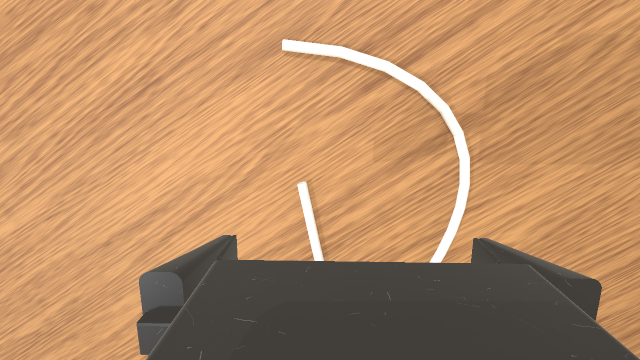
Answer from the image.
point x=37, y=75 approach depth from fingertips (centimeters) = 9.8
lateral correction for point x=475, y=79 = right
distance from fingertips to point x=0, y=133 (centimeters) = 25.4
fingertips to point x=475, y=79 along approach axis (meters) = 0.099
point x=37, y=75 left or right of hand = left
